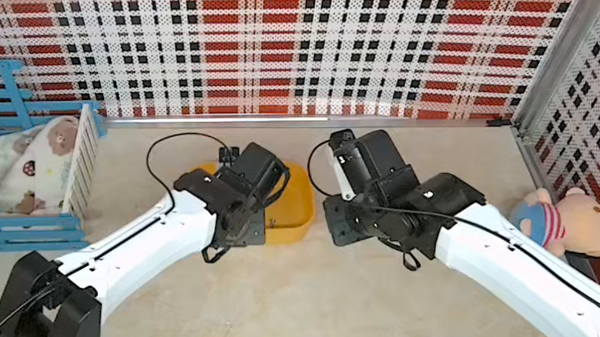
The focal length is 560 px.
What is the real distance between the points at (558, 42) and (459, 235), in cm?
76.6
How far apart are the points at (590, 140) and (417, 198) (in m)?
0.686
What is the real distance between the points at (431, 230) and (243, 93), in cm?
76.1
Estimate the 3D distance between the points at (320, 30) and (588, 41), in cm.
50.2
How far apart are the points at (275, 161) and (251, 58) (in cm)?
50.9
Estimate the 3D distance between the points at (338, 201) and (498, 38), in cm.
62.1
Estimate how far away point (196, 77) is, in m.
1.220
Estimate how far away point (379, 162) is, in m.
0.629
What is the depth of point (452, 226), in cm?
54.7
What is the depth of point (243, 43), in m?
1.153
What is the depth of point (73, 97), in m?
1.254
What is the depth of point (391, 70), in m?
1.211
